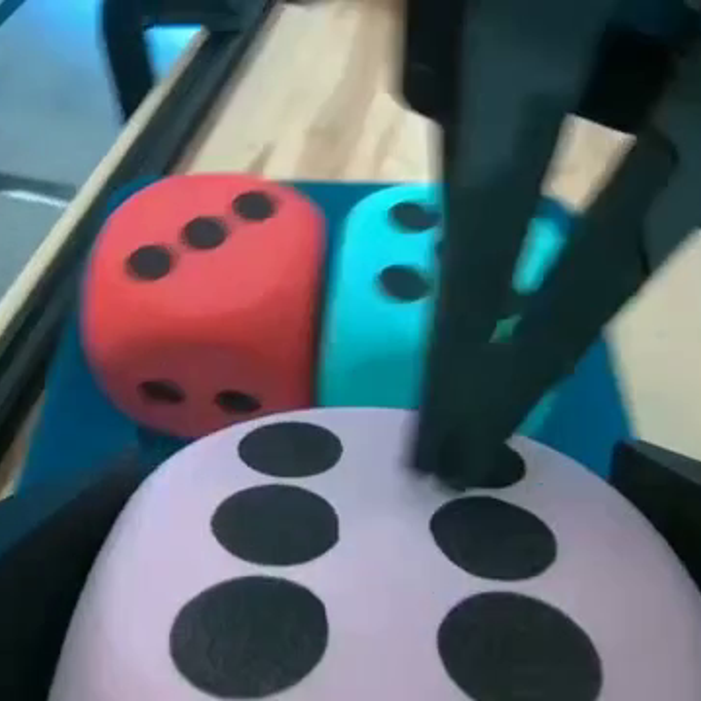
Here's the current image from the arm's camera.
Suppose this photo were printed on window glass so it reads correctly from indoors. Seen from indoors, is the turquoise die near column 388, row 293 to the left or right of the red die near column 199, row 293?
Right.
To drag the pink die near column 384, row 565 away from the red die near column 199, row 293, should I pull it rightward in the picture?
Yes.
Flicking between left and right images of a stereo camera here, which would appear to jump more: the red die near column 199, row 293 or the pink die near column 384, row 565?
The pink die.
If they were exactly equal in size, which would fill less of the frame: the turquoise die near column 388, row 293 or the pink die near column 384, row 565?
The turquoise die.
